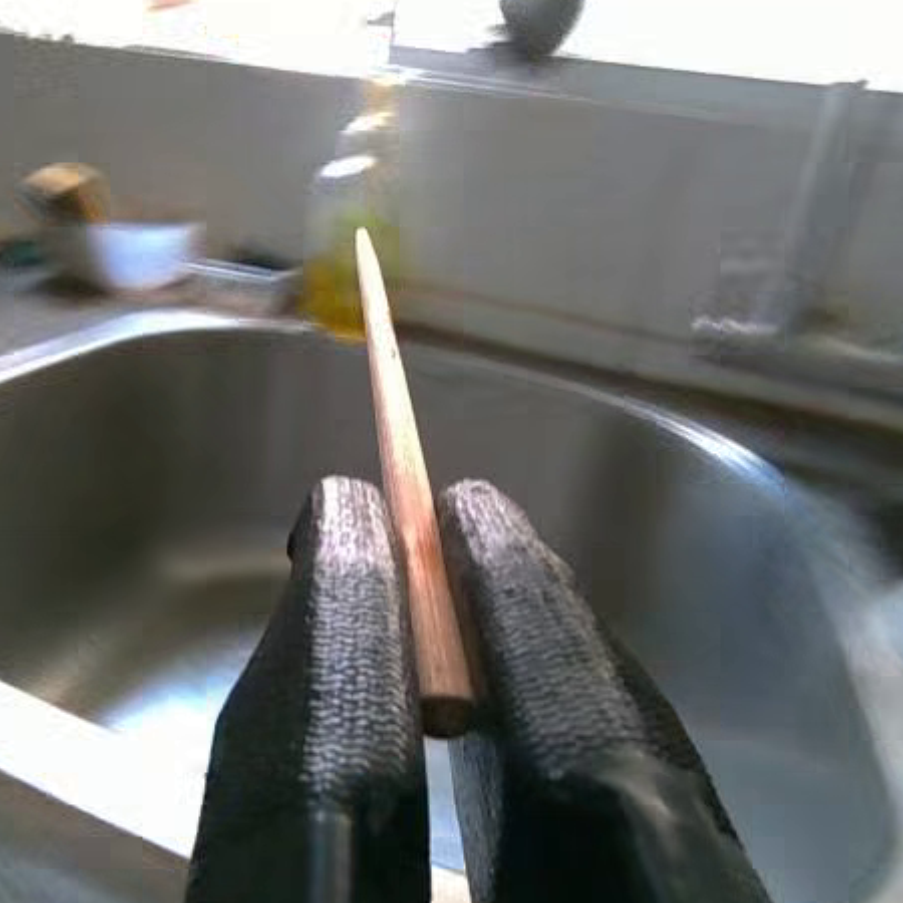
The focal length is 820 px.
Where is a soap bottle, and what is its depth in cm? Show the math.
Location: (356, 189)
Edges: (345, 338), (370, 80)
Size in the image = sqrt((370 - 345)**2 + (338 - 80)**2) = 259 px
Physical size ~ 18.7 cm
Depth = focal length * physical size / size in the image = 820 * 18.7 / 259 = 59.2 cm
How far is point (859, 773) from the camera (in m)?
0.273
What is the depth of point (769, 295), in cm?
47.6
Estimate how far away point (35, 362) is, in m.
0.483
